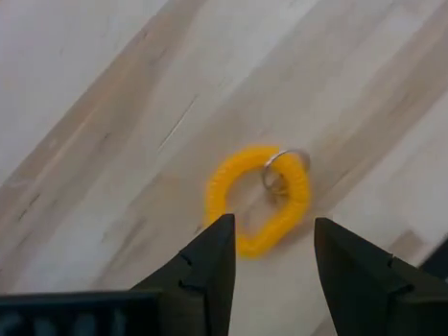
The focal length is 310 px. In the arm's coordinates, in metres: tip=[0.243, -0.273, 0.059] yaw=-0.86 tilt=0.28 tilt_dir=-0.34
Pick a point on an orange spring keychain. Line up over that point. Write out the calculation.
Orange spring keychain: pixel (258, 201)
Going straight down, the gripper lands at: (241, 185)
Gap right in the picture ~ 0.009 m
Gap up in the picture ~ -0.009 m
Picture right, in the arm's axes = (cos(yaw), sin(yaw)) = (cos(-0.86), sin(-0.86)) = (0.652, -0.758)
Picture up, in the arm's axes = (-sin(yaw), cos(yaw)) = (0.758, 0.652)
Move = gap right * picture right + gap up * picture up = 0.009 * (0.652, -0.758) + (-0.009) * (0.758, 0.652) = (-0.001, -0.013) m
New position = tip + move = (0.243, -0.273) + (-0.001, -0.013) = (0.242, -0.286) m
Distance to move = sqrt((-0.001)**2 + (-0.013)**2) = 0.013 m
Lined up to begin with (within 0.02 m)? 0.013 < 0.02, so yes
